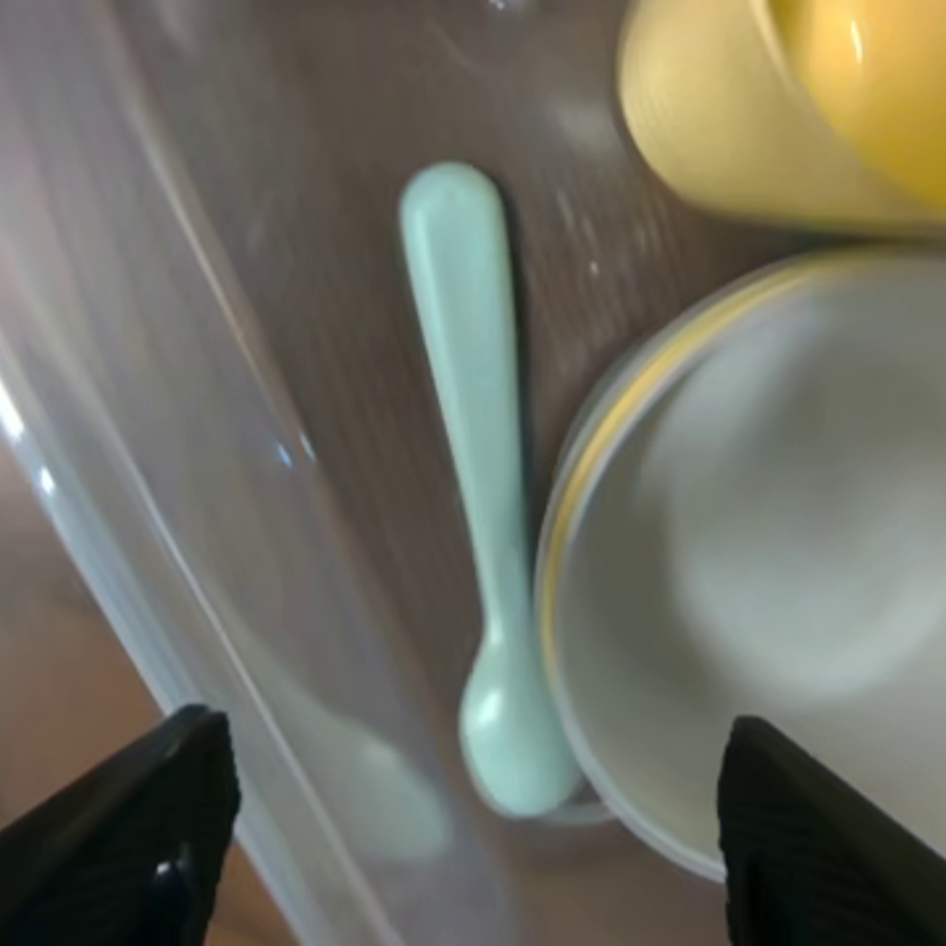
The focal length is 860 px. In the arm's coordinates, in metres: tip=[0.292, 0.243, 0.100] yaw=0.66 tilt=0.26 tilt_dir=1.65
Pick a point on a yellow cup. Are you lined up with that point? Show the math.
Yellow cup: at (836, 148)
Spot straight below the gripper: (399, 516)
Gap right in the image ≈ 0.047 m
Gap up in the image ≈ 0.071 m
Image right, in the arm's axes = (cos(yaw), sin(yaw)) = (cos(0.66), sin(0.66)) = (0.790, 0.613)
Image up, in the arm's axes = (-sin(yaw), cos(yaw)) = (-0.613, 0.790)
Move = gap right × image right + gap up × image up = 0.047 × (0.790, 0.613) + 0.071 × (-0.613, 0.790) = (-0.006, 0.085) m
New position = tip + move = (0.292, 0.243) + (-0.006, 0.085) = (0.286, 0.328) m
Distance to move = √((-0.006)² + 0.085²) = 0.085 m
Lined up (within 0.02 m)? 0.085 ≥ 0.02, so no
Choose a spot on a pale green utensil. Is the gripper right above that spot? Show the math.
Pale green utensil: at (516, 750)
Spot straight below the gripper: (399, 516)
Gap right in the image ≈ 0.029 m
Gap up in the image ≈ -0.059 m
Image right, in the arm's axes = (cos(yaw), sin(yaw)) = (cos(0.66), sin(0.66)) = (0.790, 0.613)
Image up, in the arm's axes = (-sin(yaw), cos(yaw)) = (-0.613, 0.790)
Move = gap right × image right + gap up × image up = 0.029 × (0.790, 0.613) + (-0.059) × (-0.613, 0.790) = (0.059, -0.029) m
New position = tip + move = (0.292, 0.243) + (0.059, -0.029) = (0.351, 0.214) m
Distance to move = √(0.059² + (-0.029)²) = 0.066 m
Lined up (within 0.02 m)? 0.066 ≥ 0.02, so no
